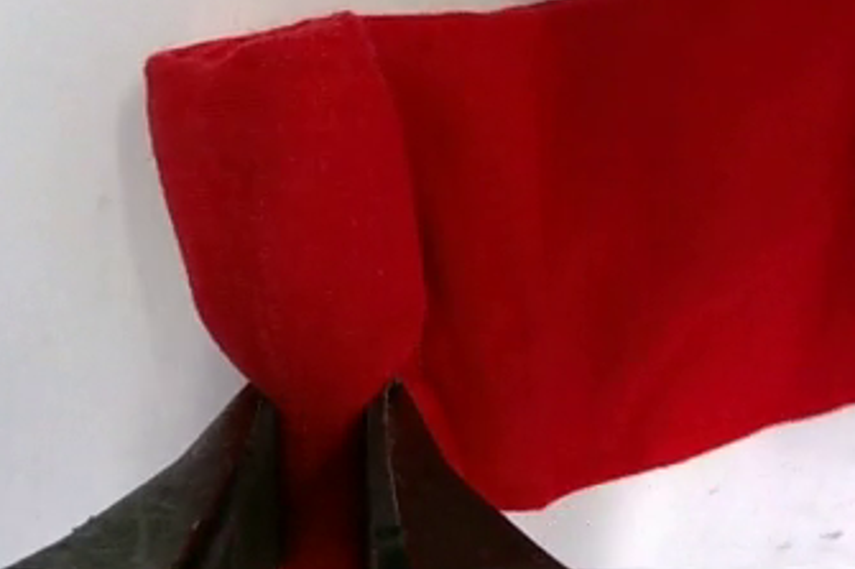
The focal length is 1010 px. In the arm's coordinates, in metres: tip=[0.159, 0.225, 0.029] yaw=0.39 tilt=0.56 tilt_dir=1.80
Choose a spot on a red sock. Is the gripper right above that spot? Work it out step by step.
Red sock: at (639, 223)
Going straight down, the gripper lands at: (326, 399)
Error right in the picture ≈ 0.050 m
Error up in the picture ≈ 0.023 m
Picture right, in the arm's axes = (cos(yaw), sin(yaw)) = (cos(0.39), sin(0.39)) = (0.925, 0.380)
Picture up, in the arm's axes = (-sin(yaw), cos(yaw)) = (-0.380, 0.925)
Move = error right × picture right + error up × picture up = 0.050 × (0.925, 0.380) + 0.023 × (-0.380, 0.925) = (0.038, 0.040) m
Target = tip + move = (0.159, 0.225) + (0.038, 0.040) = (0.197, 0.265) m
Length of the move = √(0.038² + 0.040²) = 0.055 m
Lined up (within 0.02 m)? 0.055 ≥ 0.02, so no
